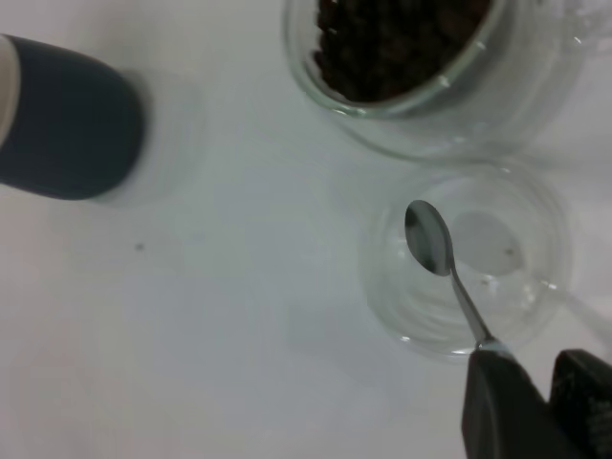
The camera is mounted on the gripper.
Give me the direct distance from the point at column 603, row 184 to the lid @ column 469, row 258. In inches, please. Leave out the unit.
2.4

camera to the point at column 565, row 188 distance pls
In inches, please. Leave out the unit.
9.4

Tell me how far into the scene the lid @ column 469, row 258 sits, measured from the camera. In inches, please. Leave out the unit.
10.2

